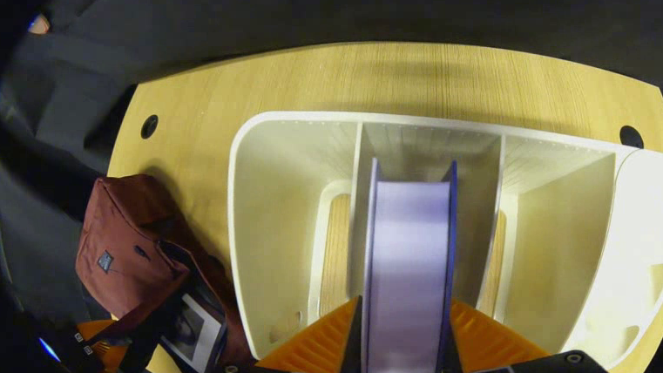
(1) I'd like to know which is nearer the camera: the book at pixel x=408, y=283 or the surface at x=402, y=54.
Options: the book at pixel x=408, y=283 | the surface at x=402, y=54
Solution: the book at pixel x=408, y=283
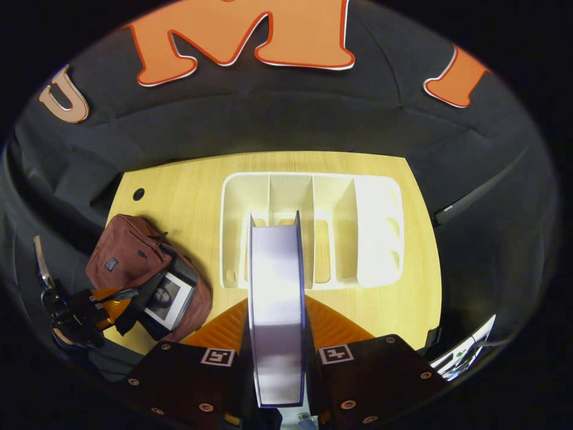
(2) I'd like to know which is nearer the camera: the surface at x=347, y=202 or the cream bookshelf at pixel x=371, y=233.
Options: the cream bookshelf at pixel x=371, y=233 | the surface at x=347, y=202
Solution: the cream bookshelf at pixel x=371, y=233
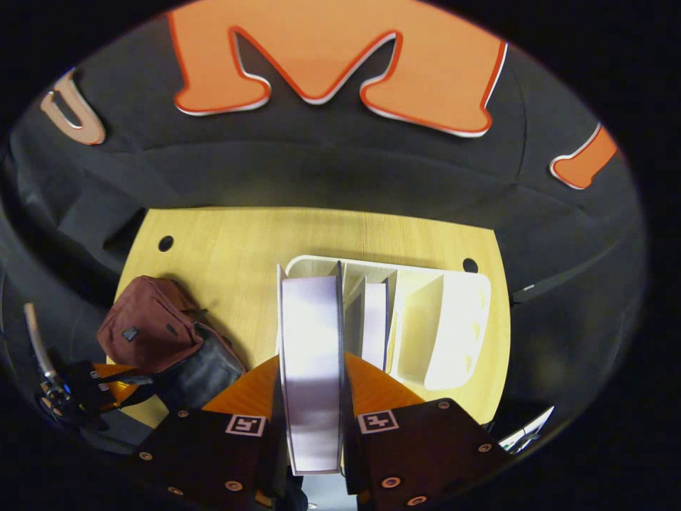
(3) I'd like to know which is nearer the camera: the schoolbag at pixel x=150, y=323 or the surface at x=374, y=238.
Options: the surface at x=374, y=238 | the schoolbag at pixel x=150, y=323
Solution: the schoolbag at pixel x=150, y=323
